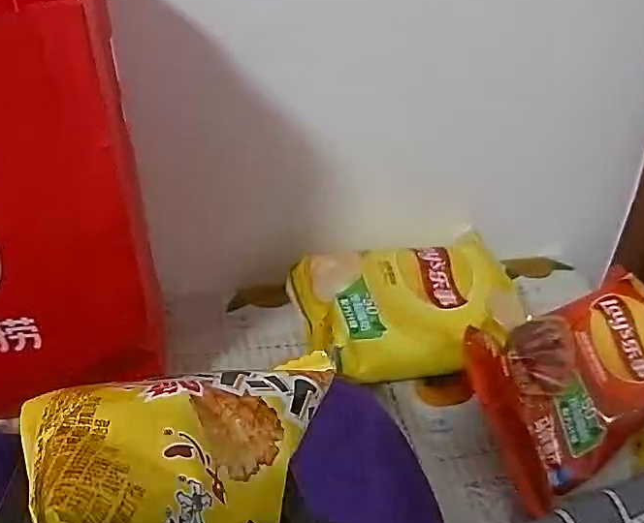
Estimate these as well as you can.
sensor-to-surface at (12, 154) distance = 242 mm
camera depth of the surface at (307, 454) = 332 mm
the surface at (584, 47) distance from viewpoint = 434 mm
